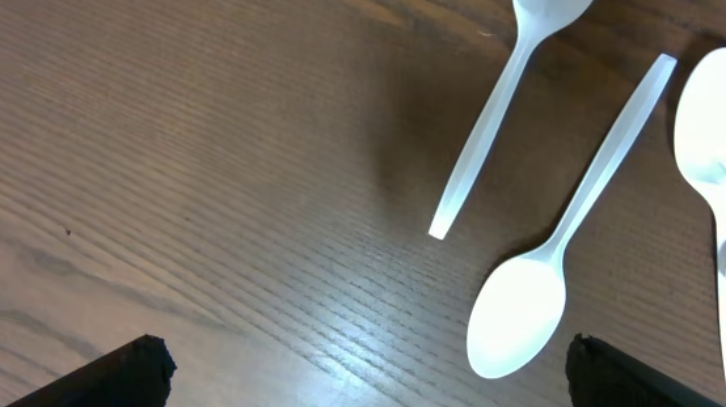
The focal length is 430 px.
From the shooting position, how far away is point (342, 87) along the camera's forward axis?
0.720 feet

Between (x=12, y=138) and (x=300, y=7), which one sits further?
(x=12, y=138)

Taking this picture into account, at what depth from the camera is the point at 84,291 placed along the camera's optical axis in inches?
9.78

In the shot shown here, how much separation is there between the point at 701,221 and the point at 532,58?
0.350 ft

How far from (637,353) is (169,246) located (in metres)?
0.245

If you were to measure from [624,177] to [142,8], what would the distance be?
0.268 metres

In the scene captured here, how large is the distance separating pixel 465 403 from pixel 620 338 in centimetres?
8.0

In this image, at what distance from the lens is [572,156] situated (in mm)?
200

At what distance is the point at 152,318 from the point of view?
24.1 centimetres

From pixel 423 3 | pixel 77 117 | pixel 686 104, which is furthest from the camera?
pixel 77 117

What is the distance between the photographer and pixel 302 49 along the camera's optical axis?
22.3 centimetres

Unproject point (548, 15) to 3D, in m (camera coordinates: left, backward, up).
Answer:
(-0.085, -0.194, 0.086)

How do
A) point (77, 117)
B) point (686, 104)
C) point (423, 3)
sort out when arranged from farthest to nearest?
point (77, 117), point (423, 3), point (686, 104)

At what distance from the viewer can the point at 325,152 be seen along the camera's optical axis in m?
0.221

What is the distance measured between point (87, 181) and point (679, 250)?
0.313 metres

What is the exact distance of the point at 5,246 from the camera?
0.258 meters

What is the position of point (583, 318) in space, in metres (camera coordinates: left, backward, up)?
(-0.105, -0.199, -0.055)

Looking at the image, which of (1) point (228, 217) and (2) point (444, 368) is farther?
(1) point (228, 217)

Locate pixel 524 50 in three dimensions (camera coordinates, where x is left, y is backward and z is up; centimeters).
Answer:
(-7.7, -20.2, 7.3)

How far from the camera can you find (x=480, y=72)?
207mm

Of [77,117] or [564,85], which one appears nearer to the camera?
[564,85]

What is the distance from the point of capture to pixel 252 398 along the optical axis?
230 millimetres

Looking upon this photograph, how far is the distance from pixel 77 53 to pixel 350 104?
16.7 cm
